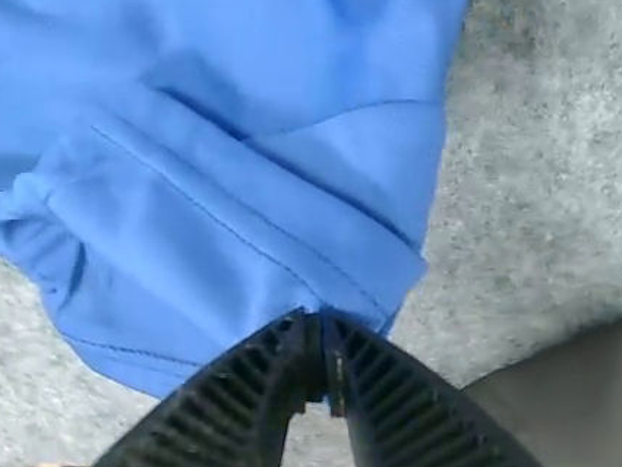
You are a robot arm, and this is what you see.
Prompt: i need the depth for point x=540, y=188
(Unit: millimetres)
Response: ~207 mm

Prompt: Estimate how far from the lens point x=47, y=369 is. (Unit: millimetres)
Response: ~257 mm

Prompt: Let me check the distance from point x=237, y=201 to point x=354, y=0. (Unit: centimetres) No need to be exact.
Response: ~6 cm

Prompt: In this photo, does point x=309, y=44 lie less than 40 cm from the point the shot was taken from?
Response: Yes

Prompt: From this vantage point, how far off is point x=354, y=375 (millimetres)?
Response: ~114 mm

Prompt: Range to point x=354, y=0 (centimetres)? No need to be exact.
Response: ~17 cm

